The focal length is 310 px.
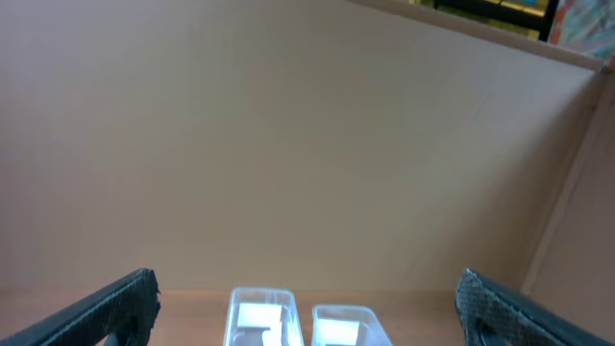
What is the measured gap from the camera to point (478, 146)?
2.884 feet

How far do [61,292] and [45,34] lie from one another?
1.808 ft

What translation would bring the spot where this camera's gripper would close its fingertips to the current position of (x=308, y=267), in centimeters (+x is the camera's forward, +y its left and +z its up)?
(75.2, -0.2, -22.0)

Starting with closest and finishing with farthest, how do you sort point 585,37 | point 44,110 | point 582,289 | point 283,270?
point 44,110
point 283,270
point 582,289
point 585,37

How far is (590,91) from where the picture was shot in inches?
36.49

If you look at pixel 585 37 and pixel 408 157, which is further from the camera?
pixel 585 37

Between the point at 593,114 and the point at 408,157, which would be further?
the point at 593,114

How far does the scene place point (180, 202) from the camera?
724 millimetres

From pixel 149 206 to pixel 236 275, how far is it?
0.905 feet

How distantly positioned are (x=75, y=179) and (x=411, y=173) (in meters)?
0.80

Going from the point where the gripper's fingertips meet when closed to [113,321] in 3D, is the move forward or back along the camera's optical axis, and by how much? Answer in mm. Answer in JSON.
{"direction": "back", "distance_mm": 20}

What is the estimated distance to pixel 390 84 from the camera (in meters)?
0.77

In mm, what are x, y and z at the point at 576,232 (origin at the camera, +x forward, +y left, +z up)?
(945, -820, -177)

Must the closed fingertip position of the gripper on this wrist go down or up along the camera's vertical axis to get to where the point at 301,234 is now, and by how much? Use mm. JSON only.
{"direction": "down", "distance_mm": 125}

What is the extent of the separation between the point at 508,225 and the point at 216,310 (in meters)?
0.90

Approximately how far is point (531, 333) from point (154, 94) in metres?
0.73

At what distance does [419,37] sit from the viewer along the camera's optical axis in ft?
2.49

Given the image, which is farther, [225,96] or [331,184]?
[331,184]

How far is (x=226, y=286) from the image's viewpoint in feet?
2.64

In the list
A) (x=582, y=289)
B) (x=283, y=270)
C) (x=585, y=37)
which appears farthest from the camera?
(x=585, y=37)

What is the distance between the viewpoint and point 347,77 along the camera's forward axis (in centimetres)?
74.1

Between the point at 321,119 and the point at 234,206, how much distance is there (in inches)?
11.66

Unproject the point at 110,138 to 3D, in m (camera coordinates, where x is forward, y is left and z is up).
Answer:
(0.656, 0.421, 0.075)

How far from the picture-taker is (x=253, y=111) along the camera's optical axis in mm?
711

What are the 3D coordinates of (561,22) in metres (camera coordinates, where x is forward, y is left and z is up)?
(1.094, -0.897, 0.537)

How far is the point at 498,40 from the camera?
80.0cm

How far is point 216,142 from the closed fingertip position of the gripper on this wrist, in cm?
65.8
